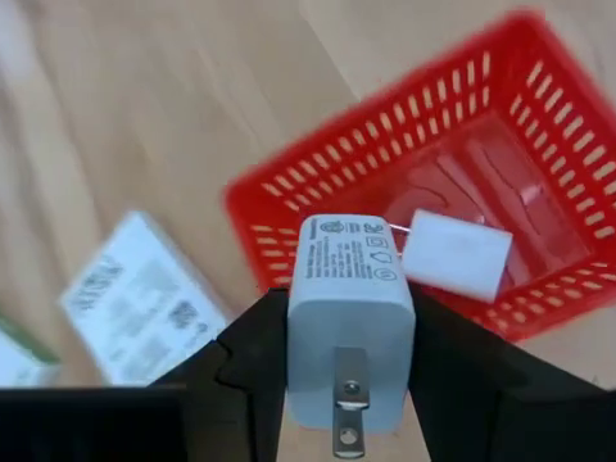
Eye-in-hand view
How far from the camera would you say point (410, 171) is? Roughly 22.6 centimetres.
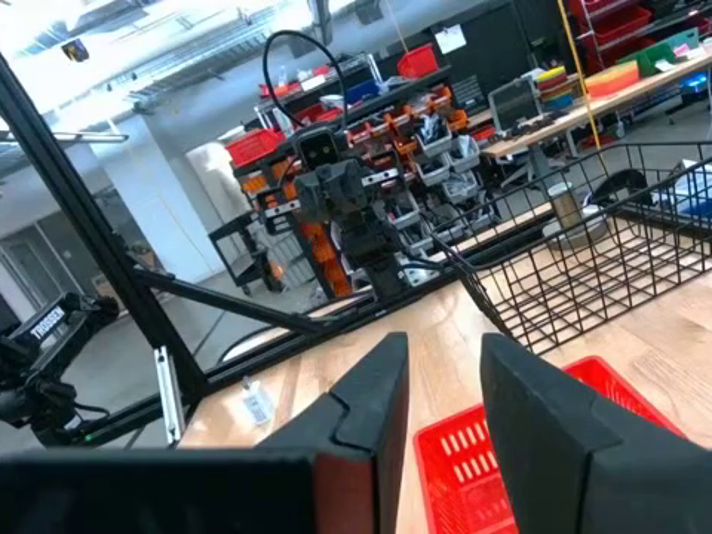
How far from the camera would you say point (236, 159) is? Roughly 274.0 centimetres.
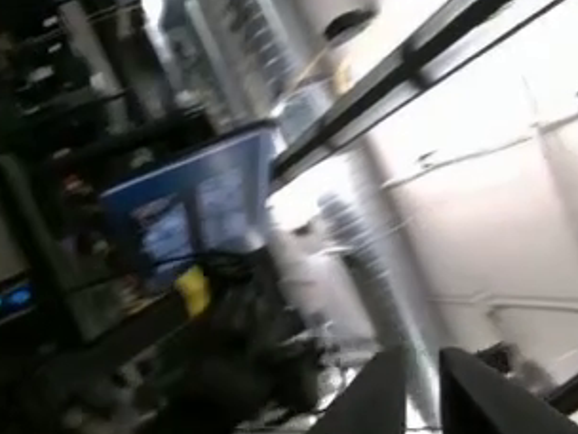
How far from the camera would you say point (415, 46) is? Roughly 239.8 centimetres.
